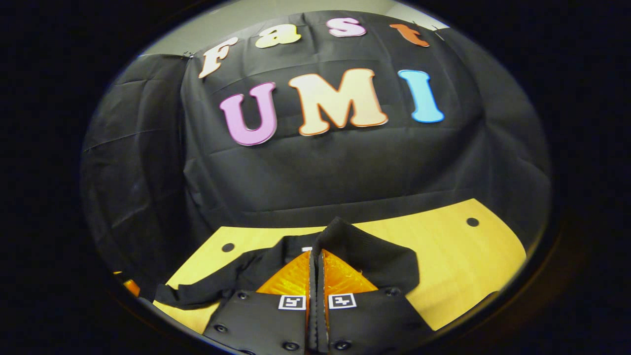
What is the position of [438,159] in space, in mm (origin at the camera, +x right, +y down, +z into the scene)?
(577, -174, 571)

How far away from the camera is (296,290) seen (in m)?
0.079

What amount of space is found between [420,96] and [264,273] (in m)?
0.915

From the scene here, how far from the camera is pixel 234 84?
0.556 metres

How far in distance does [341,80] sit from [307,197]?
601 millimetres

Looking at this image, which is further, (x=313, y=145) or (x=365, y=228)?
(x=313, y=145)

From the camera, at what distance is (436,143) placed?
54.3cm

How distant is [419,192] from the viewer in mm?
648

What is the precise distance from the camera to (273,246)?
427 millimetres

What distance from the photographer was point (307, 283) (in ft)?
0.285

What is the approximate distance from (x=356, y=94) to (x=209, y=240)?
2.791 feet

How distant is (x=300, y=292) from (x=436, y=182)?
2.681 feet

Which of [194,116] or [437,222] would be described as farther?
[194,116]

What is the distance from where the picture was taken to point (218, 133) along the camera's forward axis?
653 mm

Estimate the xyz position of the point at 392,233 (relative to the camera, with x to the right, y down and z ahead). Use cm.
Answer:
(22.7, 13.2, 40.8)

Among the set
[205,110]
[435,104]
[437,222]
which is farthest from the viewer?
[205,110]

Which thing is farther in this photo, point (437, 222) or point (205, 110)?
point (205, 110)

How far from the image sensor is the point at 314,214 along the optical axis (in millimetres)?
749

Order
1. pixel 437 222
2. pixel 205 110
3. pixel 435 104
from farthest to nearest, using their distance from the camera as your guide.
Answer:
pixel 205 110 → pixel 435 104 → pixel 437 222

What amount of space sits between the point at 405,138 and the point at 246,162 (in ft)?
2.316

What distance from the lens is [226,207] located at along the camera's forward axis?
793 mm

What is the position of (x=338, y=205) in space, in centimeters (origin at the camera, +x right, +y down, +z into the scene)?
(11.6, 6.2, 71.9)

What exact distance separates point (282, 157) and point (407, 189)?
1.900 feet
